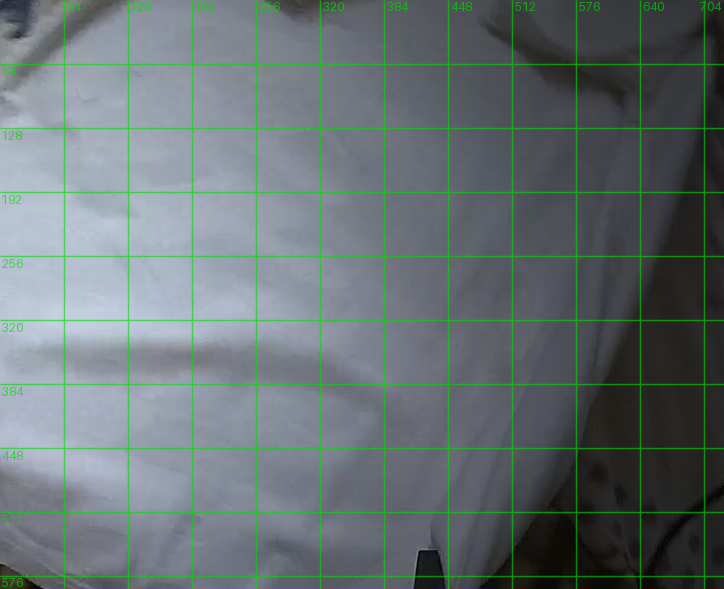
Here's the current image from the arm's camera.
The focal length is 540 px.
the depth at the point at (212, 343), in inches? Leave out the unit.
7.4
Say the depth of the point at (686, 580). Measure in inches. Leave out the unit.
8.0
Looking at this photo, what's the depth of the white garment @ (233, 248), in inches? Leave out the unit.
8.6
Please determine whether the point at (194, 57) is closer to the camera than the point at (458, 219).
Nope.
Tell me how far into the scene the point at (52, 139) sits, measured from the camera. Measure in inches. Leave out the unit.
9.6
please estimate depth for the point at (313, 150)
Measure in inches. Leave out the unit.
9.5
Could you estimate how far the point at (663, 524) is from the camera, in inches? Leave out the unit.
8.4
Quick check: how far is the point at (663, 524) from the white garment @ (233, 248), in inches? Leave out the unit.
9.3
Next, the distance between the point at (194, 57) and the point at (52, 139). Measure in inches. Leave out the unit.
3.4
